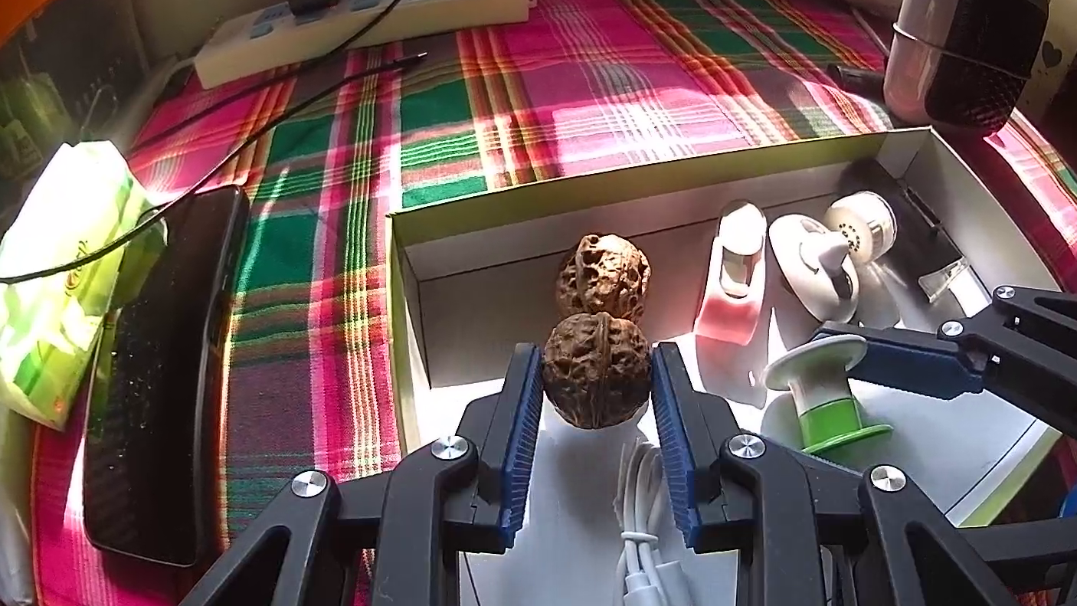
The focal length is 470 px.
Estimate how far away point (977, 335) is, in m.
0.10
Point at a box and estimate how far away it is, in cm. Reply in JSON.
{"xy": [474, 266], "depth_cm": 15.7}
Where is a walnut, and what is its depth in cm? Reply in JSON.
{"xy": [597, 374], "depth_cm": 10.8}
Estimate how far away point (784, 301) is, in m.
0.16
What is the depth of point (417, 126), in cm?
21.4
